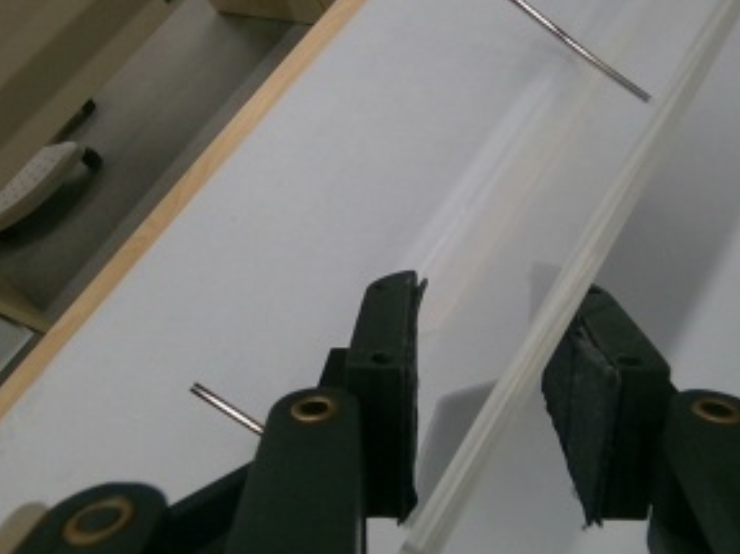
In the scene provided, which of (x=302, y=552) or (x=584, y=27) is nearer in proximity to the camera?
(x=302, y=552)

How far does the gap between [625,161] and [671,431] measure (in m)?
0.279

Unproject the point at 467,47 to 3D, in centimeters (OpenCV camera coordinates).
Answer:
(7.4, -17.2, 41.7)

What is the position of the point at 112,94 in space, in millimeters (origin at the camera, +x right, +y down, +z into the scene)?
(-866, -619, 1997)

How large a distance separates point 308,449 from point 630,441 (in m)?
0.044

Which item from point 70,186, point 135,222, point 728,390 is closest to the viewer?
point 728,390

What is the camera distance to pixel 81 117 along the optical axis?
1999mm

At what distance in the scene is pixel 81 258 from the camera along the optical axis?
157.4cm

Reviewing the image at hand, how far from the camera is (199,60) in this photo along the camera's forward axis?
1875 millimetres

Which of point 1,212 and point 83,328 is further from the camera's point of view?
point 1,212

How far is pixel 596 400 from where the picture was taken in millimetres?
77

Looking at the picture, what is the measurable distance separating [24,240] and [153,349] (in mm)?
1599

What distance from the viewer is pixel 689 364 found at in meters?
0.240

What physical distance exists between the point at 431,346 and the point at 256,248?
0.160 meters

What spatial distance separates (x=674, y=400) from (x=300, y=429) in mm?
48

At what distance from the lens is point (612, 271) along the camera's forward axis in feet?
0.911

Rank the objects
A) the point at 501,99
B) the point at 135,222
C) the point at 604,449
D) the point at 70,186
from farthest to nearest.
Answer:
the point at 70,186, the point at 135,222, the point at 501,99, the point at 604,449

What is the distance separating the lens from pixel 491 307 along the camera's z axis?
0.978ft

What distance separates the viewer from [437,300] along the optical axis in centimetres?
31.5

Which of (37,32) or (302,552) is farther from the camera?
(37,32)

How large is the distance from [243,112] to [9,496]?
351 millimetres

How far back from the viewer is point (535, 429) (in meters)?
0.255

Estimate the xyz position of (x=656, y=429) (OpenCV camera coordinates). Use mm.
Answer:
(39, 21, 73)
